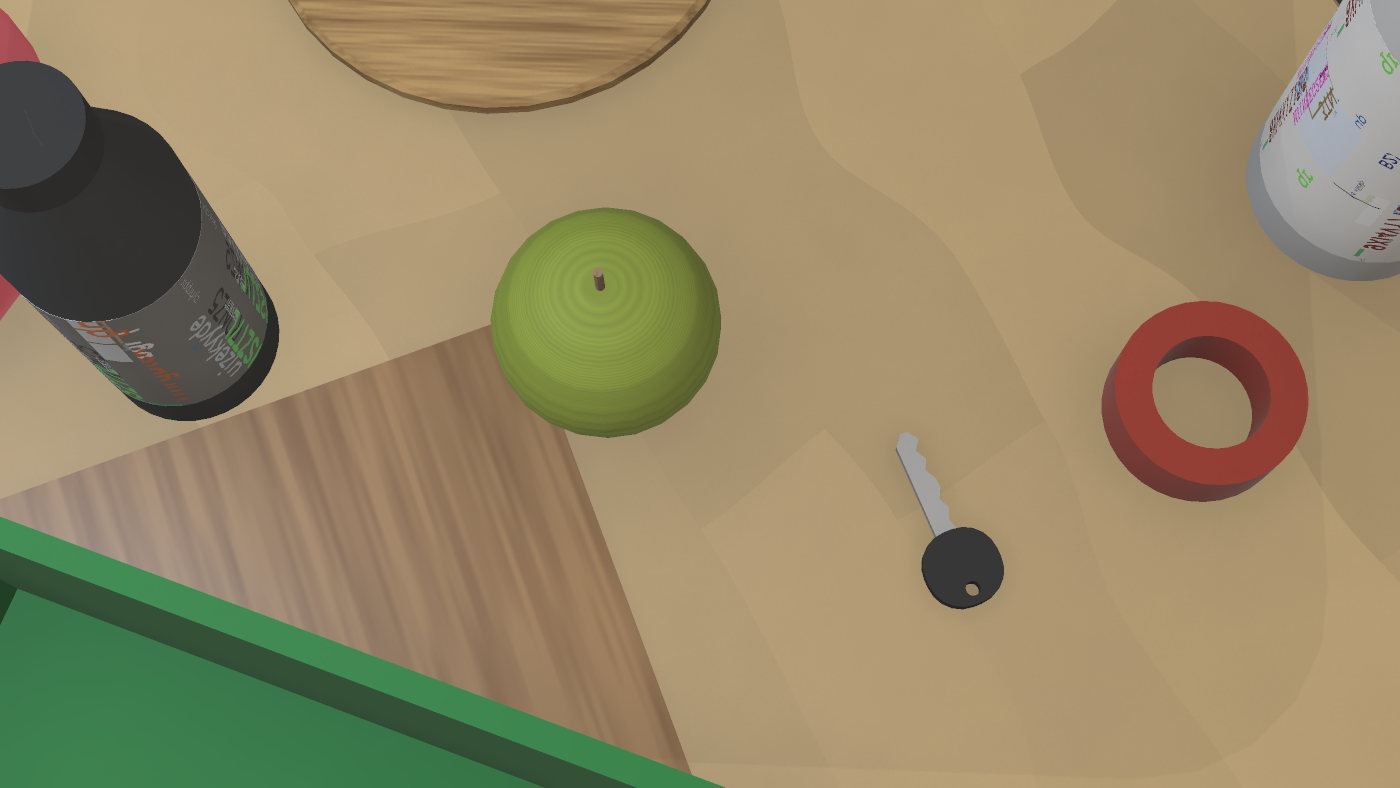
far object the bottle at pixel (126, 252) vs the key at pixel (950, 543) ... the key
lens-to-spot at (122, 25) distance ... 0.570 m
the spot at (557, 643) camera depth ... 0.513 m
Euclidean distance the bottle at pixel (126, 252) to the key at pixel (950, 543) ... 0.229 m
